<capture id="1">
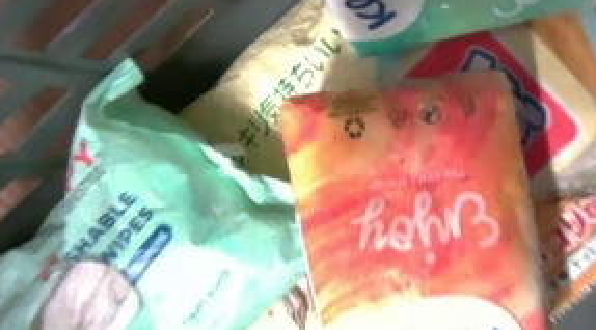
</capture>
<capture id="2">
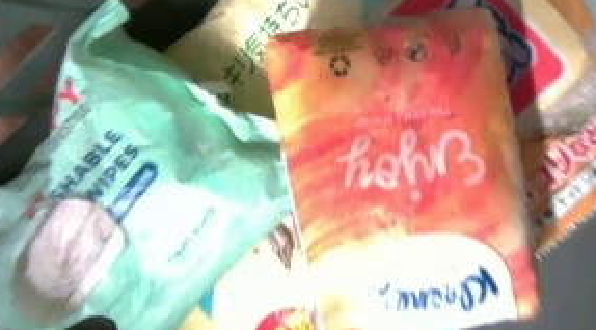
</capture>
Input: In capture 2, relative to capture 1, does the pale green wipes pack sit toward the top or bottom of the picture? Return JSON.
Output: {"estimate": "top"}
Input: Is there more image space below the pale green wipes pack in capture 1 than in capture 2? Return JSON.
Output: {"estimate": "no"}
